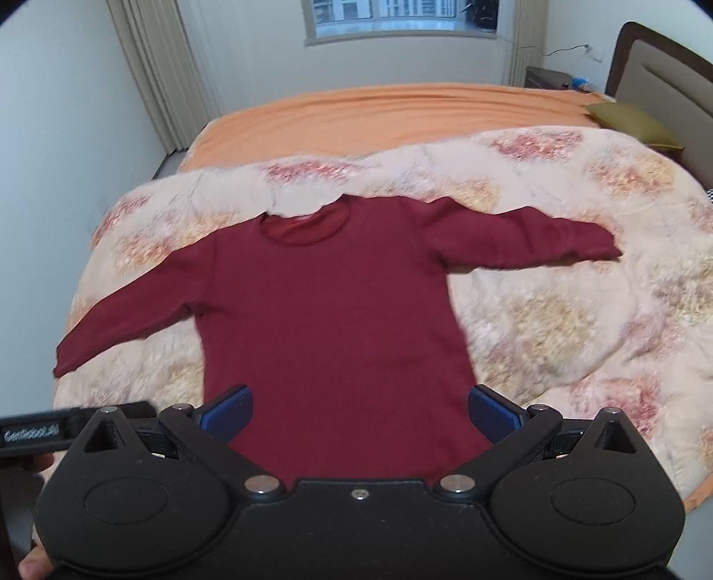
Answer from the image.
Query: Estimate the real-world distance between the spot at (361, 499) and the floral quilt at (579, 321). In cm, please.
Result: 52.9 cm
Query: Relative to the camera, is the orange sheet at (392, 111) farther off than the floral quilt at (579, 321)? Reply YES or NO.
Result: YES
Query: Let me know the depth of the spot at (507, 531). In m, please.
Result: 0.041 m
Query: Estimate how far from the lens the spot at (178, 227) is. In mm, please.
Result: 602 mm
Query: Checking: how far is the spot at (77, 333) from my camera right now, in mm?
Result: 496 mm
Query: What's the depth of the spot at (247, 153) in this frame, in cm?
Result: 100.7 cm
